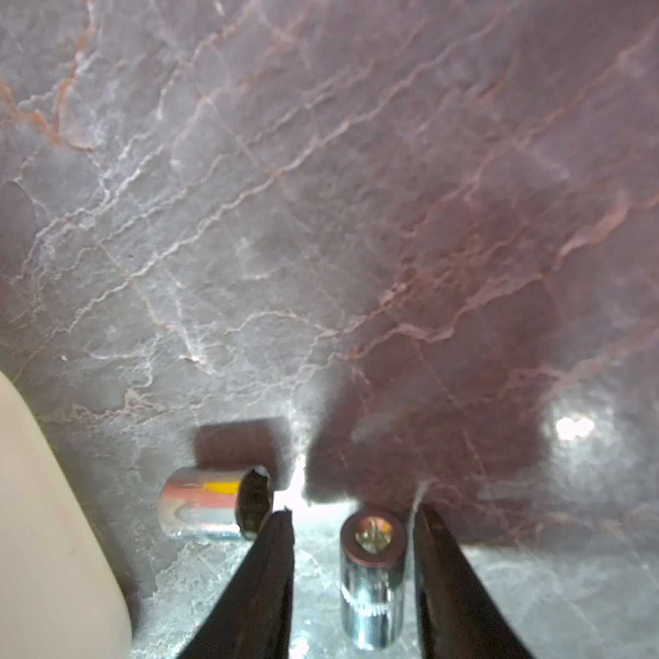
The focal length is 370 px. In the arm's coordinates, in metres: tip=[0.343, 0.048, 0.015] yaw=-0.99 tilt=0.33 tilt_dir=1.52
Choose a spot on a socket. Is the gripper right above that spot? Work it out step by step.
Socket: at (372, 576)
Where the gripper would land: (350, 533)
Gap right in the picture ~ 0.007 m
Gap up in the picture ~ -0.001 m
Picture right, in the arm's axes = (cos(yaw), sin(yaw)) = (cos(-0.99), sin(-0.99)) = (0.549, -0.836)
Picture up, in the arm's axes = (-sin(yaw), cos(yaw)) = (0.836, 0.549)
Move = gap right * picture right + gap up * picture up = 0.007 * (0.549, -0.836) + (-0.001) * (0.836, 0.549) = (0.003, -0.006) m
Goal = tip + move = (0.343, 0.048) + (0.003, -0.006) = (0.346, 0.042) m
Length of the move = sqrt(0.003**2 + (-0.006)**2) = 0.007 m
Lined up (within 0.02 m)? 0.007 < 0.02, so yes
